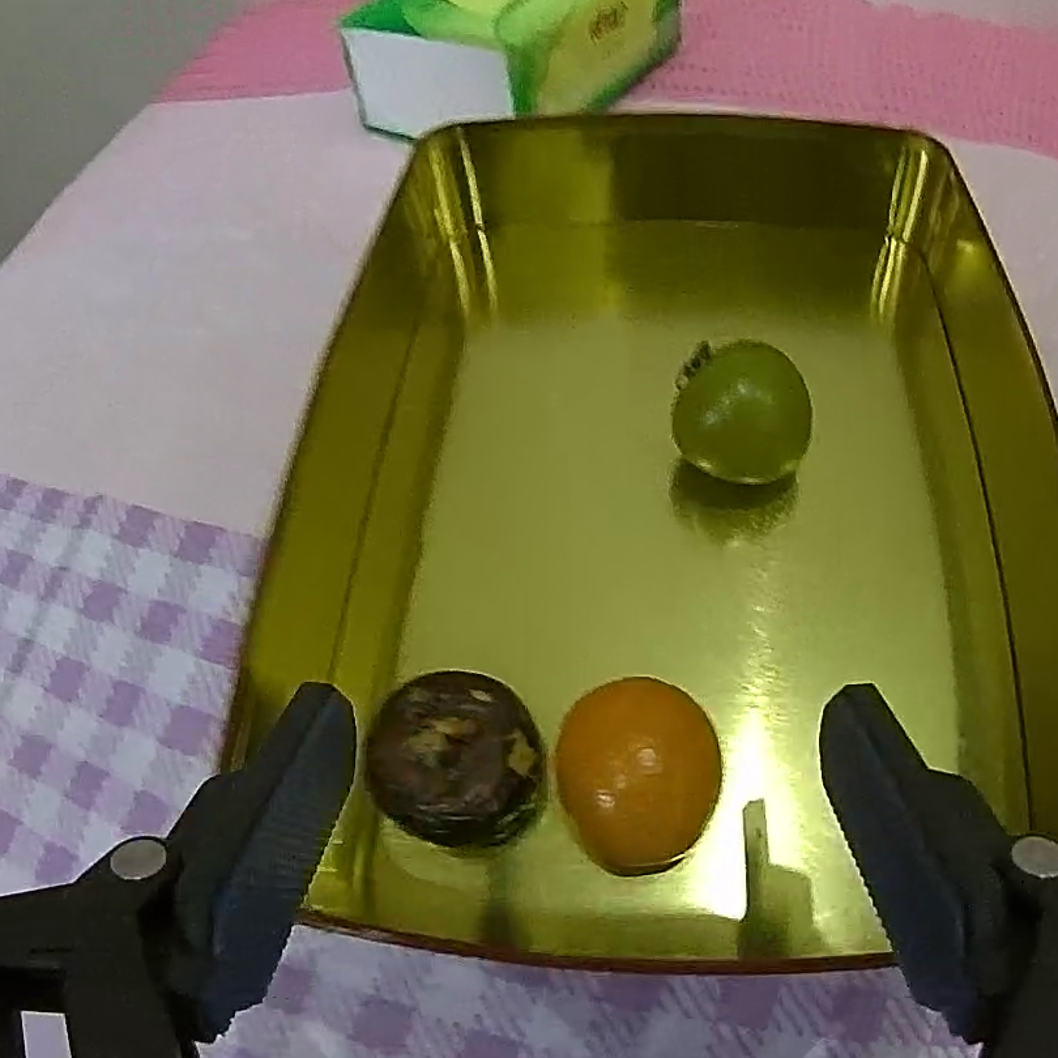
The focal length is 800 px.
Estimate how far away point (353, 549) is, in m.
0.20
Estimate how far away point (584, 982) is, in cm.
14.9
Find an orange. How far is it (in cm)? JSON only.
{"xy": [639, 775], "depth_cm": 14.6}
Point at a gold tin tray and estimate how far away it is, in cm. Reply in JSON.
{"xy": [1050, 435], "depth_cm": 16.2}
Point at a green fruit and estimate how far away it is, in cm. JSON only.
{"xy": [743, 412], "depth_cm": 19.4}
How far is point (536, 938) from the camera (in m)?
0.15
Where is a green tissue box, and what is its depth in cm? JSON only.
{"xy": [515, 30], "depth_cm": 25.8}
